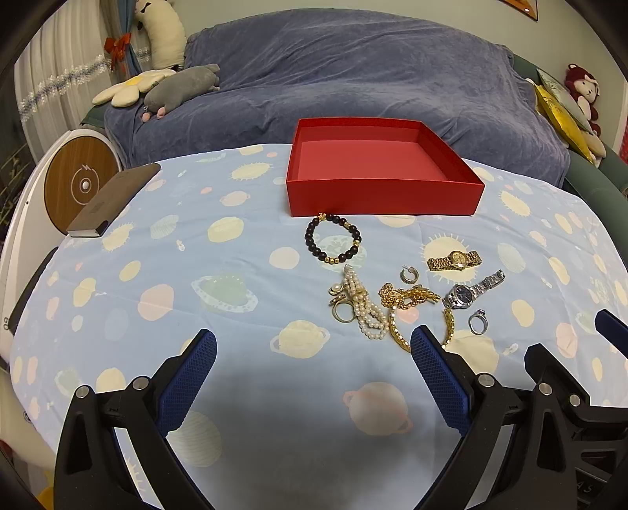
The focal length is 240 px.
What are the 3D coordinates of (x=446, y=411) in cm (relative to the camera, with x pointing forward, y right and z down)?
(6.8, 4.8, 5.4)

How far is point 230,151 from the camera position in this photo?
1.387 ft

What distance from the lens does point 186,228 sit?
0.28 metres

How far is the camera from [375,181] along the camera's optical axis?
0.24 metres

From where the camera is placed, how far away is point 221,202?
12.09 inches

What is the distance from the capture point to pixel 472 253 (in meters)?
0.23

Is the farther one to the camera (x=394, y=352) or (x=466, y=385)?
(x=394, y=352)

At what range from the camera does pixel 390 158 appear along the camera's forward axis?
0.37 metres

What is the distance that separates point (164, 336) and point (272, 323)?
0.339ft

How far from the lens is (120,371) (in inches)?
6.13

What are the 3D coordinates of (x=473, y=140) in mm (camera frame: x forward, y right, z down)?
(677, 590, -459)

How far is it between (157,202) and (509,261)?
507 millimetres

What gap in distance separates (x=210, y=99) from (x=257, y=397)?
1.11 m

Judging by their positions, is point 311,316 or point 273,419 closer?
point 273,419

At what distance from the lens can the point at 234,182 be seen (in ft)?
1.12

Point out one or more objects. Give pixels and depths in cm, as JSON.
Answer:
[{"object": "desk", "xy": [117, 274], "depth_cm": 23.1}]

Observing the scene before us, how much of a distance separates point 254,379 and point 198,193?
0.28 meters
